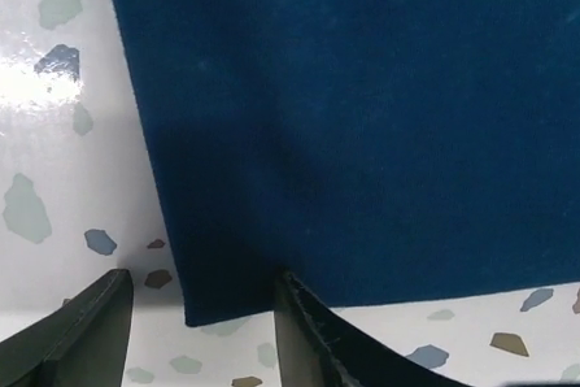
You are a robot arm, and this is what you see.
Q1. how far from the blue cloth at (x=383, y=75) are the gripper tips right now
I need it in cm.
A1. 8

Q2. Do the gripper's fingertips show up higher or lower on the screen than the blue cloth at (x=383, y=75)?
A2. lower

